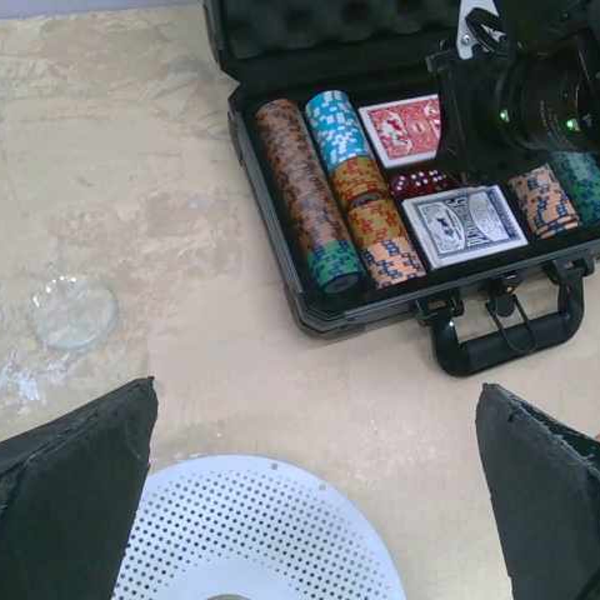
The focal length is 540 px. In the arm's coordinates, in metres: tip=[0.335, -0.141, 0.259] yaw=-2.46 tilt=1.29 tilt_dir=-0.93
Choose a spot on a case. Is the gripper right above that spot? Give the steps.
Case: at (308, 313)
Going straight down, the gripper lands at: (287, 478)
Error right in the image: about 0.009 m
Error up in the image: about 0.111 m
Image right, in the arm's axes = (cos(yaw), sin(yaw)) = (cos(-2.46), sin(-2.46)) = (-0.777, -0.630)
Image up, in the arm's axes = (-sin(yaw), cos(yaw)) = (0.630, -0.777)
Move = error right * image right + error up * image up = 0.009 * (-0.777, -0.630) + 0.111 * (0.630, -0.777) = (0.063, -0.092) m
Target = tip + move = (0.335, -0.141) + (0.063, -0.092) = (0.398, -0.233) m
Length of the move = sqrt(0.063^2 + (-0.092)^2) = 0.112 m
Lined up (within 0.02 m)? 0.112 >= 0.02, so no
